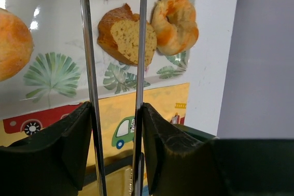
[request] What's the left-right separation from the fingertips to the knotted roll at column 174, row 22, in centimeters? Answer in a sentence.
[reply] Laterally, the knotted roll at column 174, row 22 lies away from the gripper tips by 9.5cm right.
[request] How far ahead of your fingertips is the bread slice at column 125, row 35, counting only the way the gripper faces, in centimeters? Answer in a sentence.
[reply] Depth-wise, along the approach, the bread slice at column 125, row 35 lies in front of the fingers by 15.2cm.
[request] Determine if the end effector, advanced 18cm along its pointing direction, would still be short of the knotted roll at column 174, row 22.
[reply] Yes
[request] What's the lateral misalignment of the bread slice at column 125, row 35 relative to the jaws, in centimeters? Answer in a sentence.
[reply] The left/right gap between the gripper fingers and the bread slice at column 125, row 35 measures 0.6cm right.
